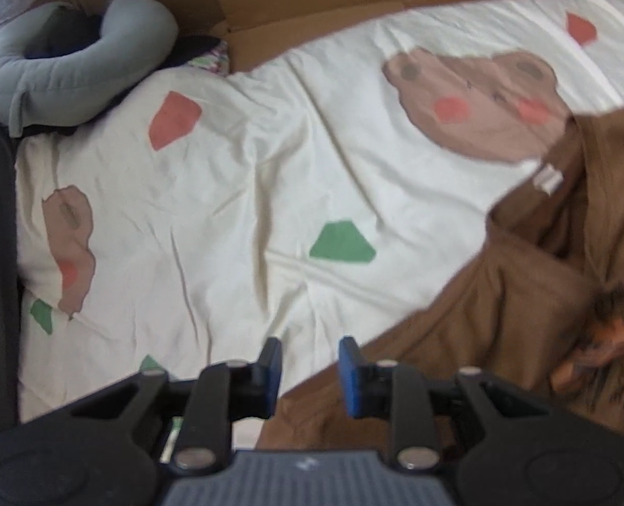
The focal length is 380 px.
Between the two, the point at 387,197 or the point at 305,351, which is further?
the point at 387,197

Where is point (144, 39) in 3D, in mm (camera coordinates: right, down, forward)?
(-208, -267, 381)

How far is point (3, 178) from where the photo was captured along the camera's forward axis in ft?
1.101

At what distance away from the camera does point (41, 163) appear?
37.2cm

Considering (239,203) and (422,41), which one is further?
(422,41)

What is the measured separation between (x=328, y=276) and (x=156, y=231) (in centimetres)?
17.8

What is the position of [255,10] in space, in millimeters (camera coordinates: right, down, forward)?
(-93, -403, 525)

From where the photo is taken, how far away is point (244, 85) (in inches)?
16.76

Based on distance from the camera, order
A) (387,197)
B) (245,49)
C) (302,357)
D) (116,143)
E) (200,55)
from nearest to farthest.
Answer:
(302,357) < (387,197) < (116,143) < (200,55) < (245,49)

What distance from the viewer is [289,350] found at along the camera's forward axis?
283 mm

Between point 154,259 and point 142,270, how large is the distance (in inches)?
0.68

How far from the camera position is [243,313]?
0.996 ft

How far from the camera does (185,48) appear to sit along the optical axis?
458 millimetres

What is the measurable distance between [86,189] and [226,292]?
21.1 cm

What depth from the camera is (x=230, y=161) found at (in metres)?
0.364

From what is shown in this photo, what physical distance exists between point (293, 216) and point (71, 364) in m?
0.271

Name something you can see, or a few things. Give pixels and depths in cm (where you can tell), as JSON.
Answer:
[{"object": "cream bed sheet", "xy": [234, 182], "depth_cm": 35.4}, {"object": "grey curved pillow", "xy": [69, 69], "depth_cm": 32.1}, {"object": "brown T-shirt", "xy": [619, 214]}]

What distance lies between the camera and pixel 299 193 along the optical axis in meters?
0.343
